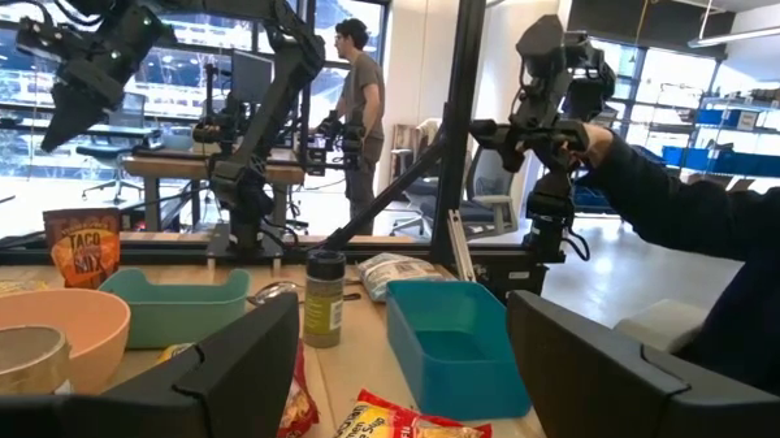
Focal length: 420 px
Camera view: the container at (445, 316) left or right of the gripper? Measured against the claw, the container at (445, 316) lies right.
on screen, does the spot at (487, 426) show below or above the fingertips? In the picture, the spot at (487, 426) is below the fingertips.
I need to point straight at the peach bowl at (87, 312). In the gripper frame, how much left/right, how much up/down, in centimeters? To line the gripper up with the peach bowl at (87, 312) in its own frame, it should move 28 centimeters to the left and 15 centimeters down.
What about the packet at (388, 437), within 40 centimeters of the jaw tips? yes
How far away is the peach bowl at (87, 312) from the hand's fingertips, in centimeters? Distance from the claw tips to the peach bowl at (87, 312) is estimated at 41 centimeters.
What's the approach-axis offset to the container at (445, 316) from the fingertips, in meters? Moving straight along its axis, the tool tip reaches the level of the container at (445, 316) after 0.38 meters.
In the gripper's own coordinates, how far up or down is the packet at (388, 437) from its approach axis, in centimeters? The up/down offset of the packet at (388, 437) from the tool axis, in the tool frame, is 18 centimeters down.
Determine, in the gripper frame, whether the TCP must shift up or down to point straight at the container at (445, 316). To aim directly at the container at (445, 316), the end effector must shift, in its own frame, down.
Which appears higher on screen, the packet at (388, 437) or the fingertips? In the picture, the fingertips appear higher than the packet at (388, 437).
